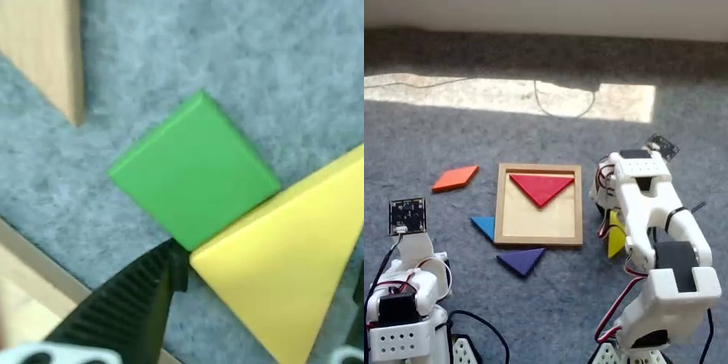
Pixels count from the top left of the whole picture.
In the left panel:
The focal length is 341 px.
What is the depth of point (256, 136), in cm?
9.8
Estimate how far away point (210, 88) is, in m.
0.093
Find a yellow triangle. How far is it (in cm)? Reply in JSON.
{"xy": [290, 242], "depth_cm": 10.0}
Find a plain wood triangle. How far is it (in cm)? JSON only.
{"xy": [33, 46], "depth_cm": 8.0}
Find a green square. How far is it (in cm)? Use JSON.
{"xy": [192, 170], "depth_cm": 9.2}
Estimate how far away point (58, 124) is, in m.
0.098
